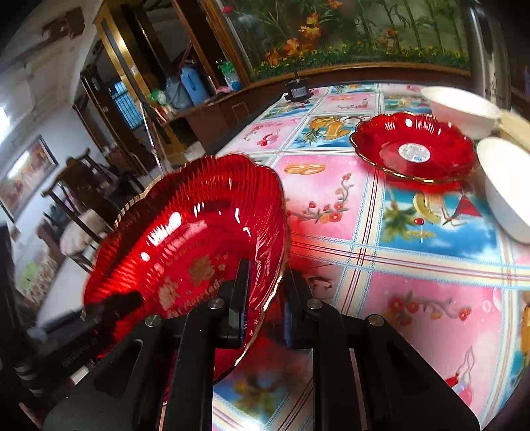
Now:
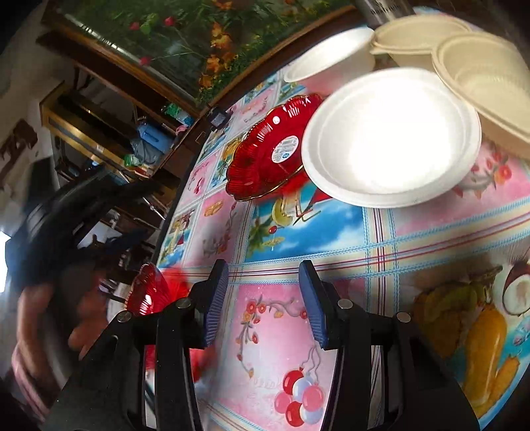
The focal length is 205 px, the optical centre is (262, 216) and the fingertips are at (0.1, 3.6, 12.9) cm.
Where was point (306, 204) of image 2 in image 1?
[452, 211]
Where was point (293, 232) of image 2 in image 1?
[443, 232]
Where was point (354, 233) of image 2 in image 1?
[493, 251]
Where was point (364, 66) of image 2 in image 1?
[485, 129]
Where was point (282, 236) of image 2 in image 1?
[432, 232]
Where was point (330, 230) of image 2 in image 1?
[476, 242]
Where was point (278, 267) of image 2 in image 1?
[431, 263]
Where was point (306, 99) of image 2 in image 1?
[443, 123]
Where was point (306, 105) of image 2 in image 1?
[442, 128]
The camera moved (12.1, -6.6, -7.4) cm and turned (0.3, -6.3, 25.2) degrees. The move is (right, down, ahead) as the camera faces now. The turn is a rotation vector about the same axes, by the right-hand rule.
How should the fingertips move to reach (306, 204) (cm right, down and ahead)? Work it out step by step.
In image 1: (452, 211)
Lens distortion: too large to triangulate
Depth ≈ 17.6 cm
Right of the camera = (x − centre x) × depth / focal length = (306 − 262) × 17.6 / 205 = 3.8 cm
Down from the camera = (y − centre y) × depth / focal length = (204 − 216) × 17.6 / 205 = -1.0 cm
From the fingertips = (right, down, depth) − fingertips = (3.8, -1.0, 17.6) − (0.1, 3.6, 12.9) = (3.7, -4.6, 4.7) cm
If I closed now, would that point be between the fingertips? no
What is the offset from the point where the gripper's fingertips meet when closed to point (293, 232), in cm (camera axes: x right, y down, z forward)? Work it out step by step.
In image 1: (443, 232)
Lens distortion: too large to triangulate
Depth ≈ 17.2 cm
Right of the camera = (x − centre x) × depth / focal length = (293 − 262) × 17.2 / 205 = 2.6 cm
Down from the camera = (y − centre y) × depth / focal length = (232 − 216) × 17.2 / 205 = 1.3 cm
From the fingertips = (right, down, depth) − fingertips = (2.6, 1.3, 17.2) − (0.1, 3.6, 12.9) = (2.5, -2.3, 4.3) cm
If I closed now, would that point be between the fingertips? no
